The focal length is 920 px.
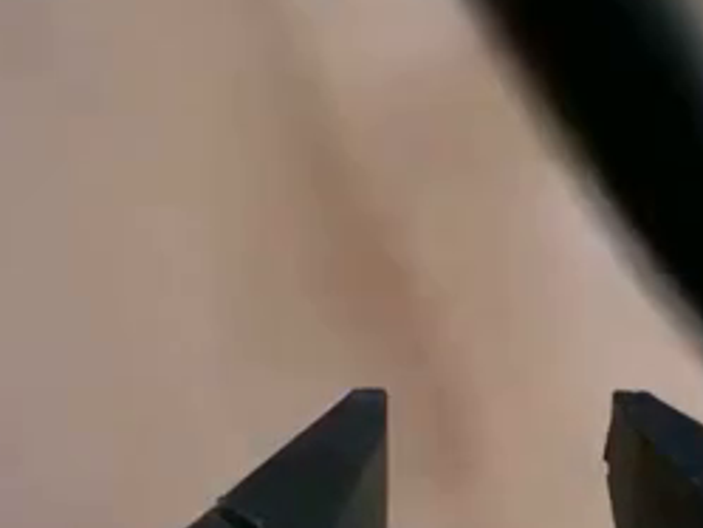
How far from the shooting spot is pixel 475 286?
0.722ft

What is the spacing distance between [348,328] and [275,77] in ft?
0.264

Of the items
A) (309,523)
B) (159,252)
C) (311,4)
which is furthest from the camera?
(311,4)

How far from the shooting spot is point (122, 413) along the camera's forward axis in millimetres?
171

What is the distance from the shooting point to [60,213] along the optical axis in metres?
0.195

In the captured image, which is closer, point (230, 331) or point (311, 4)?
point (230, 331)

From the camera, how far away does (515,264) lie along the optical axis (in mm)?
229

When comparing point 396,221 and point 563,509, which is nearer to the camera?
point 563,509

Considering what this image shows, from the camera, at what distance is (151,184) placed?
0.681 feet

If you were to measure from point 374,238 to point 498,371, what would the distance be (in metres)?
0.043

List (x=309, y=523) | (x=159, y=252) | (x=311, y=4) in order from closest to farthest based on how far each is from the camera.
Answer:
1. (x=309, y=523)
2. (x=159, y=252)
3. (x=311, y=4)

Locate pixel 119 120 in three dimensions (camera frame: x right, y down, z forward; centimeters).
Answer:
(-5.3, -3.3, 21.7)

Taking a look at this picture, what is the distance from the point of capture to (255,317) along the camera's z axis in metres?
0.193

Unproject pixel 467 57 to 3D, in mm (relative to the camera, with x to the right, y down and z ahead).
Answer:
(36, -63, 281)

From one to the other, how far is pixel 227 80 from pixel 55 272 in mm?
76

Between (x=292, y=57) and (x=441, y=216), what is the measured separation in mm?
62

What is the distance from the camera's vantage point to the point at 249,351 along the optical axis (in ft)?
0.616

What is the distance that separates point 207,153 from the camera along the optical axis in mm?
219

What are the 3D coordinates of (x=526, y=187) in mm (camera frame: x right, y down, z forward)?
(48, -21, 250)

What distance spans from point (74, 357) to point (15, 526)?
0.111 feet

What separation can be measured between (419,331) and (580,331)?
0.044 metres

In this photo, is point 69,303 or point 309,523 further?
point 69,303

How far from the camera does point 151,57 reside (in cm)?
23.4
